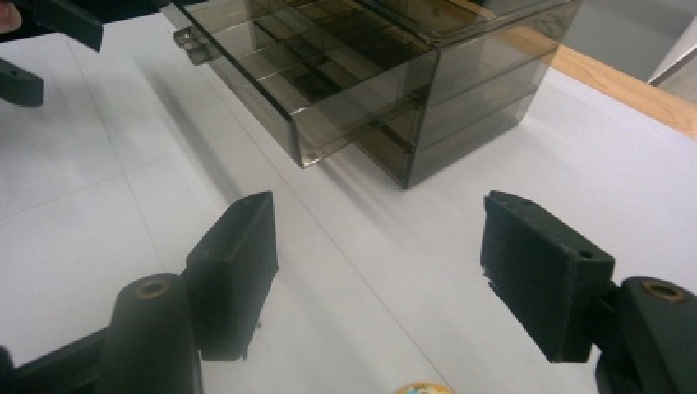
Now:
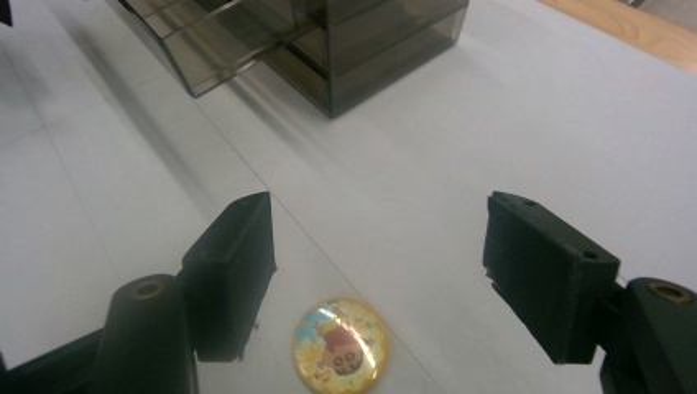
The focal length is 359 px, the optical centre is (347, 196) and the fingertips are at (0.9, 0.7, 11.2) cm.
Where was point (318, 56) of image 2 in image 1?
[407, 134]
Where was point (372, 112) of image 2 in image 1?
[441, 184]
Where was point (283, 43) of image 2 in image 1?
[379, 124]
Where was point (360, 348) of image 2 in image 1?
out of view
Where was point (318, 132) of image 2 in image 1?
[390, 200]
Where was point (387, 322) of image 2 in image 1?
out of view
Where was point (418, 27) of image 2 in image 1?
[493, 109]
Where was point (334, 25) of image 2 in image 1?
[430, 106]
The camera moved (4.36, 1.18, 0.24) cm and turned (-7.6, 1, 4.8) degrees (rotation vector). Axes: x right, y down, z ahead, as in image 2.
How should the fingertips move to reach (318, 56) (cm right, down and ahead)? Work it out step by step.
In image 1: (407, 134)
Lens distortion: small
Corrected for the turn = (407, 134) rotated by (7.6, -1, -4.8) degrees = (395, 79)
Disparity in x = 395 - 318 = 77 px
Pixels from centre = 395 - 347 = 48 px
Depth = (focal length * move right - pixels from centre * move ahead) / disparity = (359 * 4.36 - 48 * 0.24) / 77 = (1565.24 - 11.52) / 77 = 1553.72 / 77 = 20.2 cm
Right of the camera = (x - centre x) * depth / focal length = (318 - 347) * 20.2 / 359 = -1.6 cm
Down from the camera = (y - centre y) * depth / focal length = (56 - 196) * 20.2 / 359 = -7.9 cm
From the fingertips = (right, down, depth) - fingertips = (-1.6, -7.9, 20.2) - (0.9, 0.7, 11.2) = (-2.5, -8.6, 9.0) cm
Between the fingers? no
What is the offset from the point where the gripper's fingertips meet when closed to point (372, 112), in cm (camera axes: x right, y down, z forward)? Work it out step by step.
In image 1: (441, 184)
Lens distortion: small
Corrected for the turn = (441, 184) rotated by (7.6, -1, -4.8) degrees = (432, 128)
Disparity in x = 432 - 372 = 60 px
Pixels from centre = 432 - 347 = 85 px
Depth = (focal length * move right - pixels from centre * move ahead) / disparity = (359 * 4.36 - 85 * 0.24) / 60 = (1565.24 - 20.4) / 60 = 1544.84 / 60 = 25.7 cm
Right of the camera = (x - centre x) * depth / focal length = (372 - 347) * 25.7 / 359 = 1.8 cm
Down from the camera = (y - centre y) * depth / focal length = (112 - 196) * 25.7 / 359 = -6.0 cm
From the fingertips = (right, down, depth) - fingertips = (1.8, -6.0, 25.7) - (0.9, 0.7, 11.2) = (0.9, -6.7, 14.5) cm
Between the fingers? no
